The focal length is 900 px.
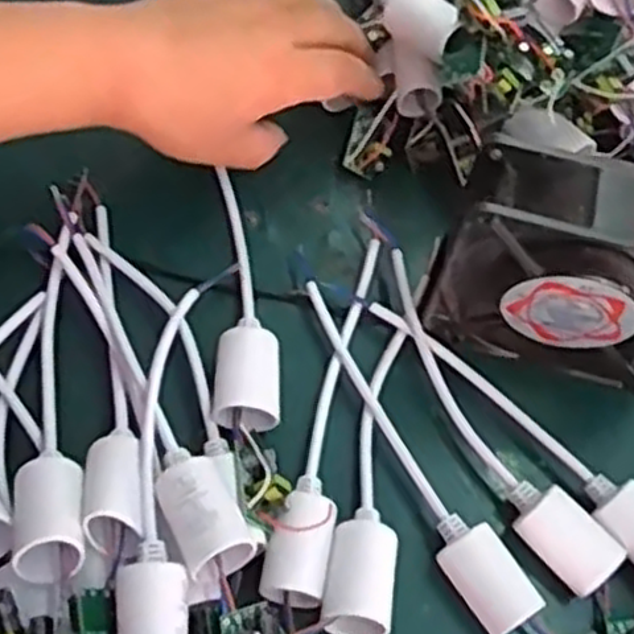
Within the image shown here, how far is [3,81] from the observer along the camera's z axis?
0.39 meters

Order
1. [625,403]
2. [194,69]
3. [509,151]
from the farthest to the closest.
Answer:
[625,403] → [194,69] → [509,151]

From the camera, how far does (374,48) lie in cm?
50.6

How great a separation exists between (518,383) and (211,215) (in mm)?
179

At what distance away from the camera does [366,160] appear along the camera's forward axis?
0.49 metres

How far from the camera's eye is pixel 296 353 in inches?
17.55

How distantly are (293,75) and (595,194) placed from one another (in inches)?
6.34

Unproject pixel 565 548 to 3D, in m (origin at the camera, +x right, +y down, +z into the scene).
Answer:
(0.109, 0.102, 0.393)

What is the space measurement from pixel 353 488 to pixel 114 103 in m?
0.20

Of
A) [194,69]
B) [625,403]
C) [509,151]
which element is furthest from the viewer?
[625,403]

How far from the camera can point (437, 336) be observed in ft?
1.47

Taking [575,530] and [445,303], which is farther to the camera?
[445,303]

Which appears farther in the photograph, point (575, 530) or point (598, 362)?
point (598, 362)

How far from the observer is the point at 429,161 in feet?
1.62

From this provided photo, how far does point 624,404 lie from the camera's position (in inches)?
18.16

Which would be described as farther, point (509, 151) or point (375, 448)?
point (375, 448)

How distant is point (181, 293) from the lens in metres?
0.45

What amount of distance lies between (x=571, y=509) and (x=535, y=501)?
16 millimetres

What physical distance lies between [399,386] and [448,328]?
3.8 centimetres

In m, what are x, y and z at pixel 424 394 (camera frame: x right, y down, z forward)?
(0.053, 0.038, 0.441)

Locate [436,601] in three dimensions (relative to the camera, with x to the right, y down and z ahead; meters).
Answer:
(0.054, 0.127, 0.401)

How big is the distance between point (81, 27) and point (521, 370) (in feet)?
0.86

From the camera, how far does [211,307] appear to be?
0.45 metres
